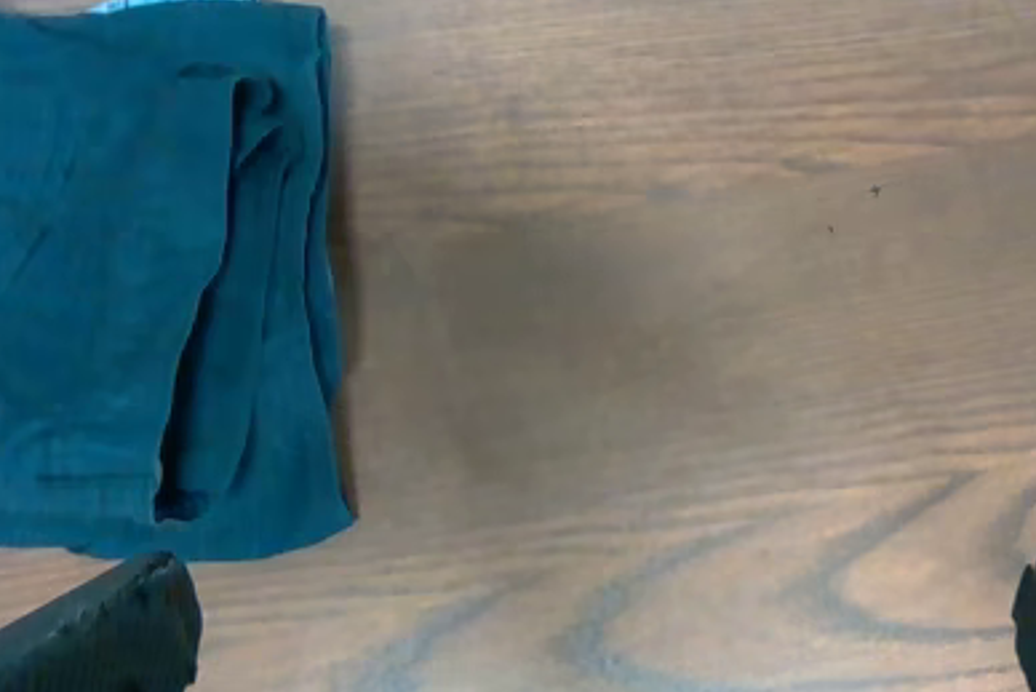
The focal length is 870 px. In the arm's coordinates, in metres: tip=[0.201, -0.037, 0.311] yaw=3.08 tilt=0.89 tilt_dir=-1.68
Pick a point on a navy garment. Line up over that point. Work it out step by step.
Navy garment: at (49, 343)
Spot straight below the gripper: (561, 661)
Offset right in the picture ≈ -0.218 m
Offset up in the picture ≈ 0.118 m
Picture right, in the arm's axes = (cos(yaw), sin(yaw)) = (cos(3.08), sin(3.08)) = (-0.998, 0.062)
Picture up, in the arm's axes = (-sin(yaw), cos(yaw)) = (-0.062, -0.998)
Move = offset right × picture right + offset up × picture up = -0.218 × (-0.998, 0.062) + 0.118 × (-0.062, -0.998) = (0.210, -0.131) m
Target = tip + move = (0.201, -0.037) + (0.210, -0.131) = (0.411, -0.168) m
Distance to move = √(0.210² + (-0.131)²) = 0.248 m
Lined up before moving (within 0.02 m)? 0.248 ≥ 0.02, so no
